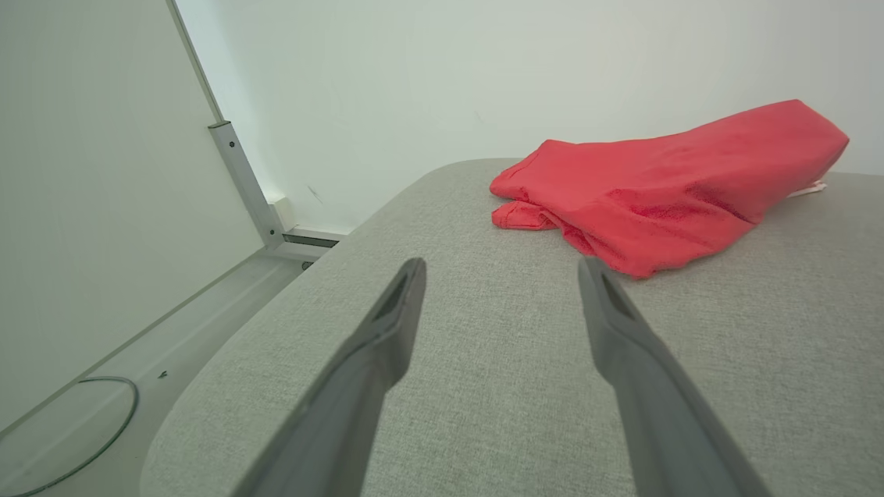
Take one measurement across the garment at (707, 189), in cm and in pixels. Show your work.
True size: about 27.2 cm
Endpoints: (496, 225), (827, 170)
Size in pixels = sqrt((827 - 496)^2 + (225 - 170)^2) = 336 px
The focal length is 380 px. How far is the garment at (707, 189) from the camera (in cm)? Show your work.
Depth = focal length * true size / size in pixels = 380 * 27.2 / 336 = 30.8 cm
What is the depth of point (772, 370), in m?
0.213
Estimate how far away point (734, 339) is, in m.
0.233
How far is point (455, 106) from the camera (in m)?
0.710
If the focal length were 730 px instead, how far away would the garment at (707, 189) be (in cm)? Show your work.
Depth = focal length * true size / size in pixels = 730 * 27.2 / 336 = 59.1 cm
